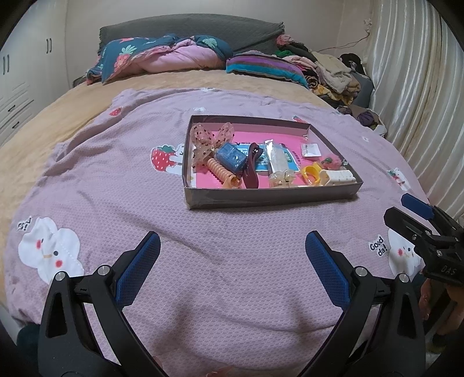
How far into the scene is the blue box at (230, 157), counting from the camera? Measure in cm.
27.2 cm
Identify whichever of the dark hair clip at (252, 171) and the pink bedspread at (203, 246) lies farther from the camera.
The dark hair clip
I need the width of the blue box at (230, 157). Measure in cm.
5.0 cm
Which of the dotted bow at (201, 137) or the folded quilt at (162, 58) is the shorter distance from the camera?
The dotted bow
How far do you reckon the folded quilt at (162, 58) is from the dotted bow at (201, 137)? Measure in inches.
42.4 in
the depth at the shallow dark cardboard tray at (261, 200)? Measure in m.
0.234 m
